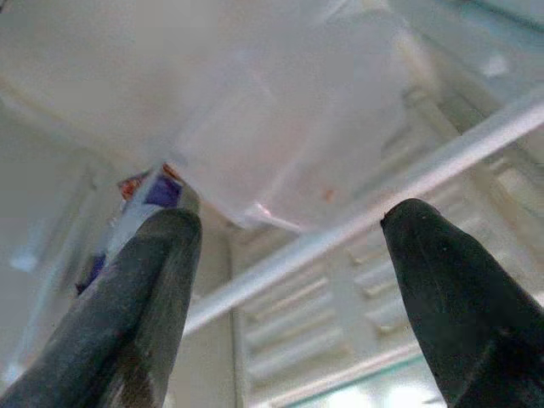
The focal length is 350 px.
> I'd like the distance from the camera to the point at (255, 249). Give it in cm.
Looks like 39.8 cm.
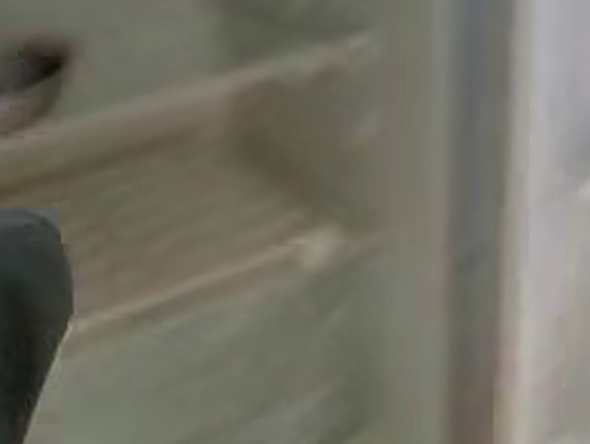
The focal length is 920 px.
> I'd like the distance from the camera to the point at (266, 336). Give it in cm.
Looks like 79.6 cm.
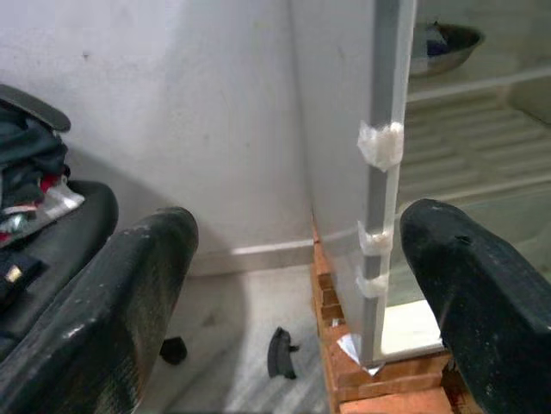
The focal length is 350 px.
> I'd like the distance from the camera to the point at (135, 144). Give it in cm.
Looks like 81.1 cm.
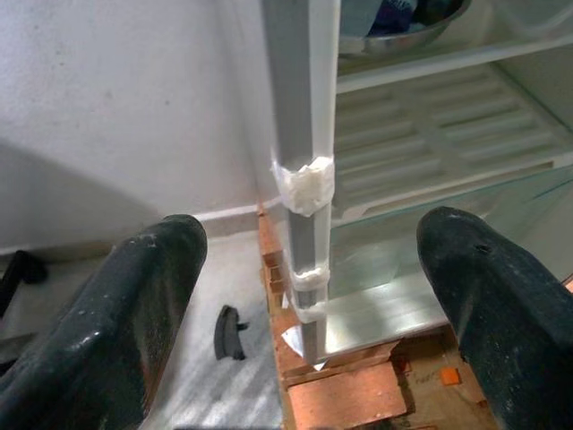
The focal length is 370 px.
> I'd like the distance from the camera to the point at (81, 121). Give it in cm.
Looks like 65.5 cm.
